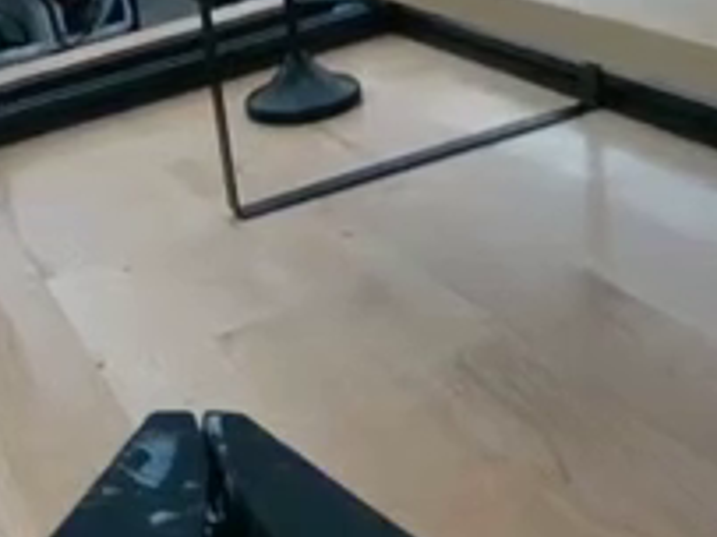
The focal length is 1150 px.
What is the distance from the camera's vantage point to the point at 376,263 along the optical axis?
0.503 metres

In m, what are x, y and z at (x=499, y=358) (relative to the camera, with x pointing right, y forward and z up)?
(0.047, 0.429, -0.032)

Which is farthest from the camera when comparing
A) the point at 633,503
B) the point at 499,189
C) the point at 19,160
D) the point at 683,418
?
the point at 19,160

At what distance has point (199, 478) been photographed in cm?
8.8

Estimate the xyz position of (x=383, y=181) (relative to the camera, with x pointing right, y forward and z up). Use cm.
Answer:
(0.9, 58.1, 4.3)

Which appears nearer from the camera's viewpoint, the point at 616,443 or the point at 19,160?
the point at 616,443

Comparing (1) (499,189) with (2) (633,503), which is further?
(1) (499,189)

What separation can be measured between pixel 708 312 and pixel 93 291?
0.246 m

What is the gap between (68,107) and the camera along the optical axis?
0.716 m

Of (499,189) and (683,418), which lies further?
(499,189)

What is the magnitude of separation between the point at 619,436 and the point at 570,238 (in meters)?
0.140

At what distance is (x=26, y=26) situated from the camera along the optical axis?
2274mm

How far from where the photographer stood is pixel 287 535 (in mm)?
79

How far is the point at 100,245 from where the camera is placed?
0.548 meters

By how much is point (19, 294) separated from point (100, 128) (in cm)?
22.0

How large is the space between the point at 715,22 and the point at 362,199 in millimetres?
315

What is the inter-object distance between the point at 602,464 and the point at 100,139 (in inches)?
16.27

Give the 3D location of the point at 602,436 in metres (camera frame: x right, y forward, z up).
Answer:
(0.072, 0.381, -0.052)

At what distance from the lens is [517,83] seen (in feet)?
2.235

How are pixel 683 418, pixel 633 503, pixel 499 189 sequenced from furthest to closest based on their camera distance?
1. pixel 499 189
2. pixel 683 418
3. pixel 633 503

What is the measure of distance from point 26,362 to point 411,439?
166 mm

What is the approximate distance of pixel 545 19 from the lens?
29.4cm

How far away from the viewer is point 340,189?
577 mm
